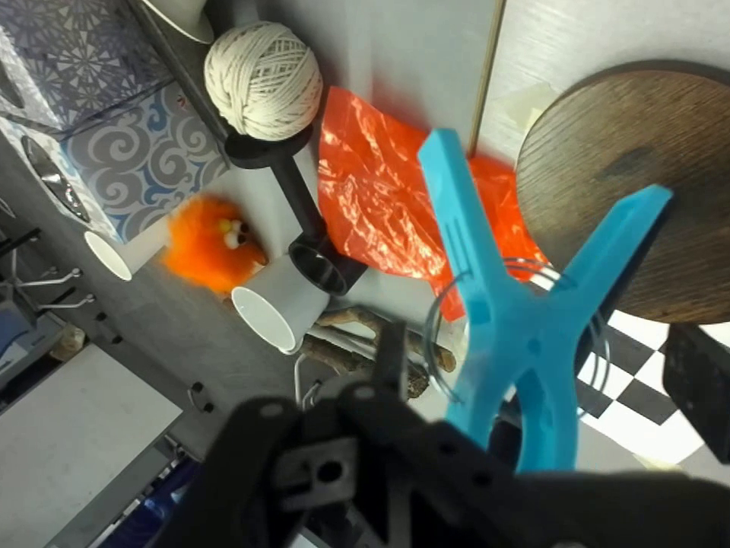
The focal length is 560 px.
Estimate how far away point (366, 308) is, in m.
0.605
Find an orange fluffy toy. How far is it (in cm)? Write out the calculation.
Location: (214, 256)
Opposite edges: (177, 275), (241, 219)
Size in the image = sqrt((241 - 177)^2 + (275 - 219)^2) = 85 px
Actual size: about 9.8 cm
Distance from the camera = focal length * actual size / size in the image = 560 * 9.8 / 85 = 64.6 cm
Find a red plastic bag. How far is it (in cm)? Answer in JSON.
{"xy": [372, 192], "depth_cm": 43.1}
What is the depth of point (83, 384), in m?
4.963
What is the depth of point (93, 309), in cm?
511.3
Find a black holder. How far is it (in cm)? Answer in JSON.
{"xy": [331, 271], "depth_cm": 53.0}
